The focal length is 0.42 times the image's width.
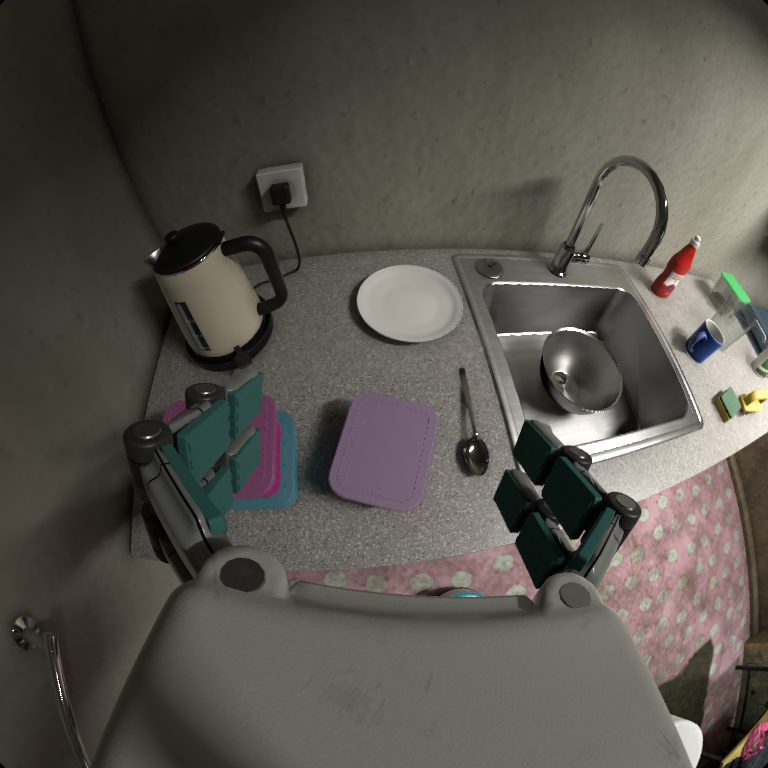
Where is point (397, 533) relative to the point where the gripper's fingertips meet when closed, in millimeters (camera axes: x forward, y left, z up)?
(267, -16, -177)

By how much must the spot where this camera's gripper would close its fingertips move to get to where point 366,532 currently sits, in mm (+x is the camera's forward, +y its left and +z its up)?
(267, 26, -176)

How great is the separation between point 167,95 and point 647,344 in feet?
3.755

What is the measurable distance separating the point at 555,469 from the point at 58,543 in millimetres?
543

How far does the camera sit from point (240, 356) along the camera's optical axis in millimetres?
500

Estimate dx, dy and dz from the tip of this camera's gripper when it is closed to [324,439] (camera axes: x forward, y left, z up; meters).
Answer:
(0.332, 0.092, -0.056)

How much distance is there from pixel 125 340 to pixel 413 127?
0.639 m

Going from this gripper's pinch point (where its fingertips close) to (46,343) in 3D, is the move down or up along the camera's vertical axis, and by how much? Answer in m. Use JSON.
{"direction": "up", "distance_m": 0.082}

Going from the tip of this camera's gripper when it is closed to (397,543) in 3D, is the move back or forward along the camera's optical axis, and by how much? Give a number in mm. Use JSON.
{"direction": "forward", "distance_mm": 260}

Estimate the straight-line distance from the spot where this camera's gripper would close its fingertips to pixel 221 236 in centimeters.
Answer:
41.2

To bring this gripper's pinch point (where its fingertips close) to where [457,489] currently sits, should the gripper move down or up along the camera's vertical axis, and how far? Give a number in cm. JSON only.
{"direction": "down", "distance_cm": 12.5}

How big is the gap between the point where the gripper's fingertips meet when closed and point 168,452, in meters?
0.097

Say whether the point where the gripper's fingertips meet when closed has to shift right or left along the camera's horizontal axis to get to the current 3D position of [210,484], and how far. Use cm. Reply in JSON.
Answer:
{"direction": "left", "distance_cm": 6.3}

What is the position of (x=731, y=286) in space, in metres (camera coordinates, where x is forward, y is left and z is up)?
(0.590, -1.145, 0.321)

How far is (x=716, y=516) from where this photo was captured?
1139 mm

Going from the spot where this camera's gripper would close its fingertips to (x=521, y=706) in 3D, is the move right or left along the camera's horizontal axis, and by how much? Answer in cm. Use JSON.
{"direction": "right", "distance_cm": 1.6}

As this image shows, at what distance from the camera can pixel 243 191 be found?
1.669 ft

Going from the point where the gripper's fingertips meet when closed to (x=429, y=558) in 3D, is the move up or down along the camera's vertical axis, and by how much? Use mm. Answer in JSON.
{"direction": "down", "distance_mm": 210}

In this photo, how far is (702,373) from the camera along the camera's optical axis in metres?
0.554

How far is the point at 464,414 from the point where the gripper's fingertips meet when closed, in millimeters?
377
